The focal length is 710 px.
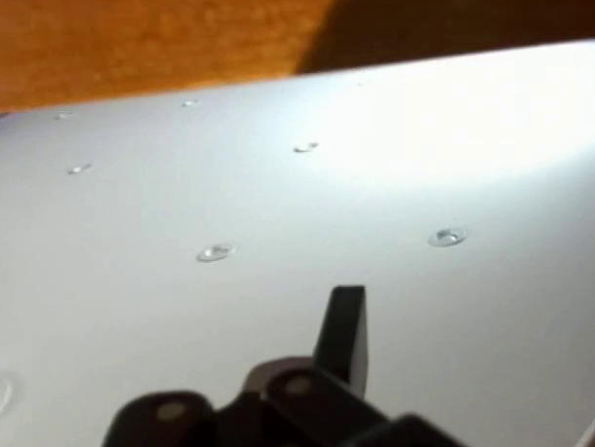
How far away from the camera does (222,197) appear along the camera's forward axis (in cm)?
289.9

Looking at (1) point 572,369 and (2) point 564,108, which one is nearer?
(1) point 572,369

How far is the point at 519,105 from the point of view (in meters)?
3.163

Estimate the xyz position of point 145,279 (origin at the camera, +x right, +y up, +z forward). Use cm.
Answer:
(-47.3, -18.0, 240.7)

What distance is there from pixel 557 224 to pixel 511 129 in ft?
2.982

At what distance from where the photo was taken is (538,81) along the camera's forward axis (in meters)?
3.415

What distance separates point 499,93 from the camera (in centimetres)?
338.2

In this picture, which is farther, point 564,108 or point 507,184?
point 564,108

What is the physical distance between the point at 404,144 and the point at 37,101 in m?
2.940

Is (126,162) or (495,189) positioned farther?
(126,162)

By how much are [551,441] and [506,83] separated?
2.450 metres

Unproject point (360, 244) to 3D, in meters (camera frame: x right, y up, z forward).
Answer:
(0.205, -0.069, 2.304)

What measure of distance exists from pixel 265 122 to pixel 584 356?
240.1cm

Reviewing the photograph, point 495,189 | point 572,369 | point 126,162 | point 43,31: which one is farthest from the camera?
point 126,162

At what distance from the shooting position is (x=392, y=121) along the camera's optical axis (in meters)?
3.308

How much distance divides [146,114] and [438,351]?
2.873 m

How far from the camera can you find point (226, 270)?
2.357 m

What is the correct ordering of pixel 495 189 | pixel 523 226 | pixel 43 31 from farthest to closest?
pixel 495 189
pixel 523 226
pixel 43 31

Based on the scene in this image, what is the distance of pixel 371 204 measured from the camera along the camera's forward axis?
2.556m

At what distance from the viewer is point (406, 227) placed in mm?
2344

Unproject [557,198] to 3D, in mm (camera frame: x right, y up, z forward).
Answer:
(873, 85, 2294)

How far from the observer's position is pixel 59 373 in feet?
6.668

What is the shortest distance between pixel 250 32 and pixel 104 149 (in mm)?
3731
